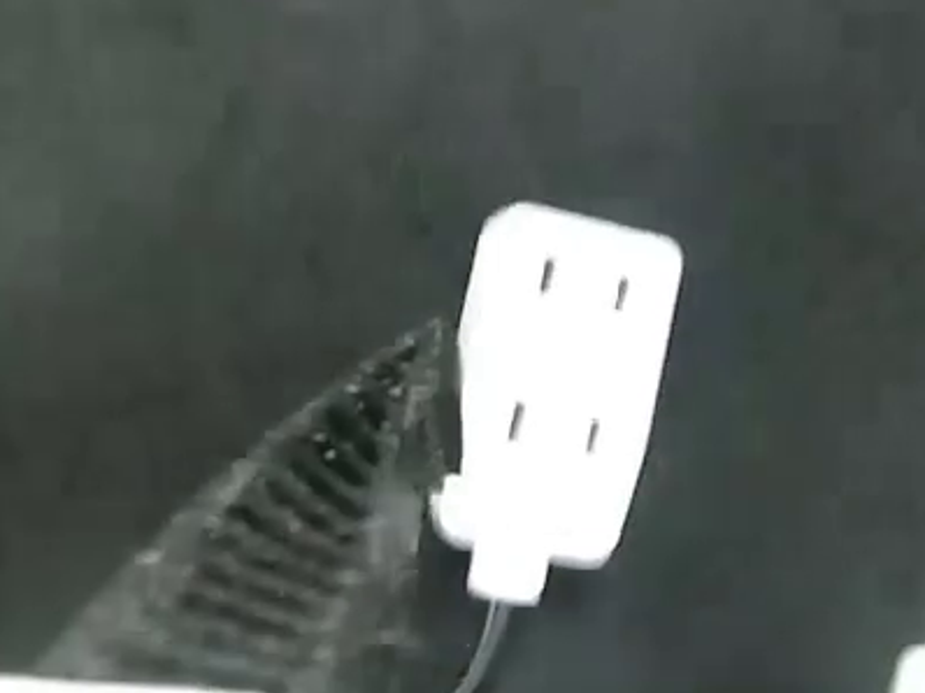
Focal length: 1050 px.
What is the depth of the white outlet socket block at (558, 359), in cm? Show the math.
Actual size ≈ 6.0 cm
Edges: (510, 604), (587, 216)
Size in pixels = √((587 − 510)² + (604 − 216)²) = 396 px
Distance = focal length × actual size / size in pixels = 1050 × 6.0 / 396 = 15.9 cm
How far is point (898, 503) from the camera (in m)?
0.178
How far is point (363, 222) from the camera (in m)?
0.175
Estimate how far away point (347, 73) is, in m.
0.178
